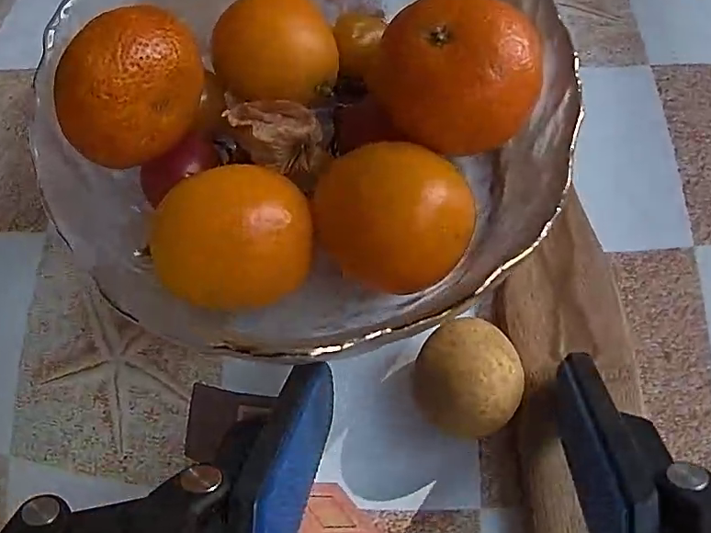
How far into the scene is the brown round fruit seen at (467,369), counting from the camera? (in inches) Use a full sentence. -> The estimated depth of the brown round fruit seen at (467,369) from the camera is 4.5 inches.
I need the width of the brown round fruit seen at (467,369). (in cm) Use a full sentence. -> Measured across, the brown round fruit seen at (467,369) comes to 2.4 centimeters.
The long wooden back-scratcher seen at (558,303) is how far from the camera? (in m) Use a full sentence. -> The distance from the camera to the long wooden back-scratcher seen at (558,303) is 0.135 meters.
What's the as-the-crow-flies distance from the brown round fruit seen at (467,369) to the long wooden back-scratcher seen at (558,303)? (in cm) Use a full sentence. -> The distance from the brown round fruit seen at (467,369) to the long wooden back-scratcher seen at (558,303) is 3.3 centimeters.
